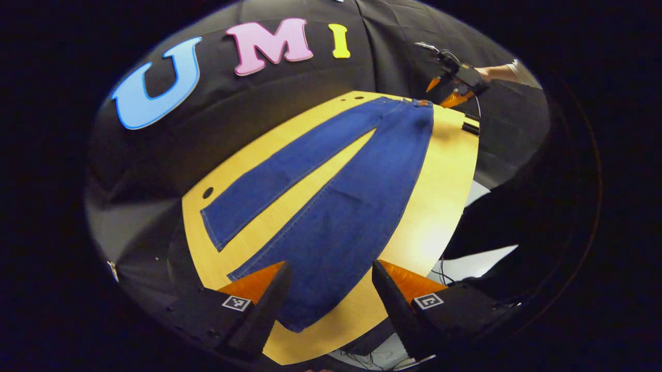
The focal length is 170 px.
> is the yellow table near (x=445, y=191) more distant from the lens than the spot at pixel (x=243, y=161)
no
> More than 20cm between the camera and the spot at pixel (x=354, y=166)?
yes
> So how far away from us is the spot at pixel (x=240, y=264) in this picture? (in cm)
approx. 27.0cm
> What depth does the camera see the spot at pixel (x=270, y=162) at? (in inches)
approx. 19.4in
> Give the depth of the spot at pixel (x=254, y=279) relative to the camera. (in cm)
approx. 9.9cm
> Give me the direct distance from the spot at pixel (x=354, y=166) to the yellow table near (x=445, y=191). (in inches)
approx. 9.0in
